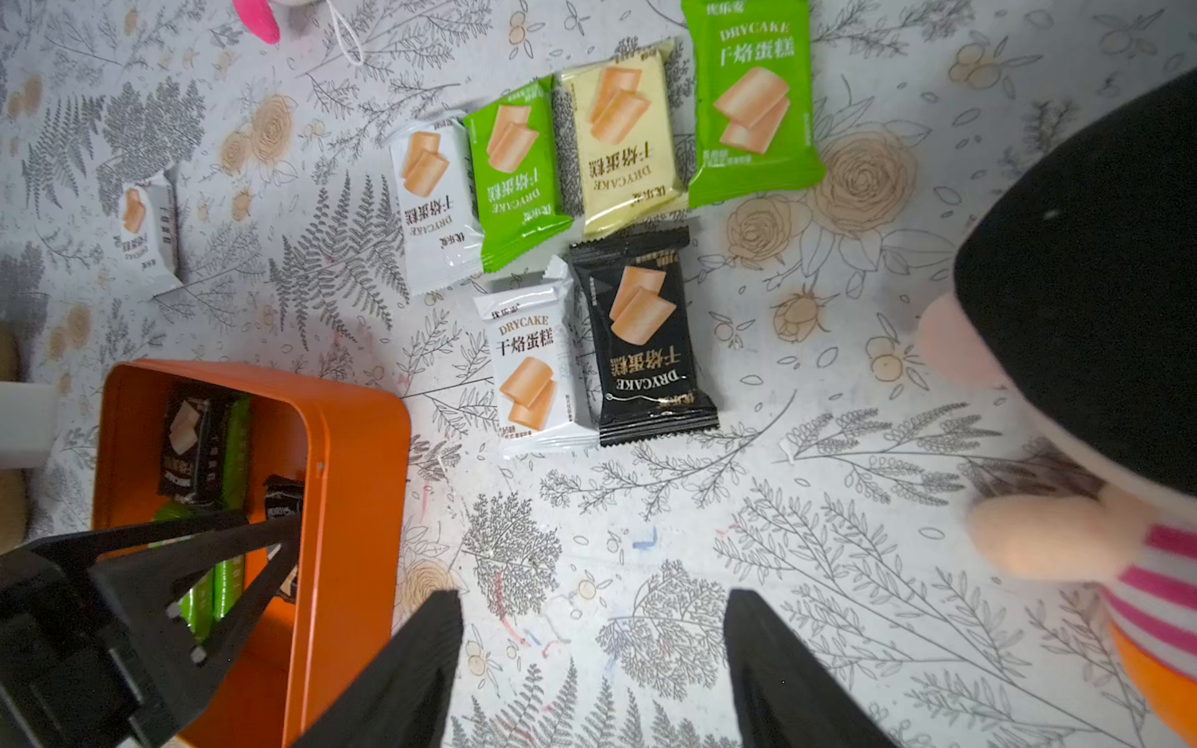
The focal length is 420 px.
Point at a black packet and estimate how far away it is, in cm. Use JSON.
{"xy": [654, 401], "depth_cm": 18.3}
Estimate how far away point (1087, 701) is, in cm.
14.5
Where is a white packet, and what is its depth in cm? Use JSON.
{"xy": [430, 146], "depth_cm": 22.3}
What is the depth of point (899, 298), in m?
0.17
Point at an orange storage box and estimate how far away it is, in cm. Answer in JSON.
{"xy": [330, 429], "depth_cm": 20.0}
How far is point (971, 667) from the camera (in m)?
0.16
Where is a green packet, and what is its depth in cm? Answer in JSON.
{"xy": [754, 133], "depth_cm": 16.7}
